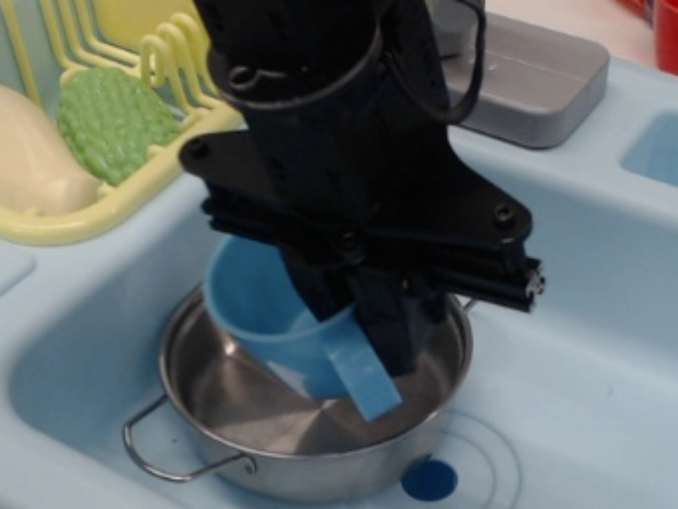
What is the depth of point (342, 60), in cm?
26.1
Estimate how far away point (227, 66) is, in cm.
26.8
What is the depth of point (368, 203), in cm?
29.2
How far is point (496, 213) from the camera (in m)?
0.29
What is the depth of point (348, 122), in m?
0.27
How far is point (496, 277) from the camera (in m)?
0.30
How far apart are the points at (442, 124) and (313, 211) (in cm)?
4.1
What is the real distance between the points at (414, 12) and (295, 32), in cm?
4.5
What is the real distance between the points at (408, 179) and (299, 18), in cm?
6.1
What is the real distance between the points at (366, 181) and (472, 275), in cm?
3.6
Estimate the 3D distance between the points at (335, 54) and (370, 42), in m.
0.008
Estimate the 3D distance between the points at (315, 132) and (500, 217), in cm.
4.8
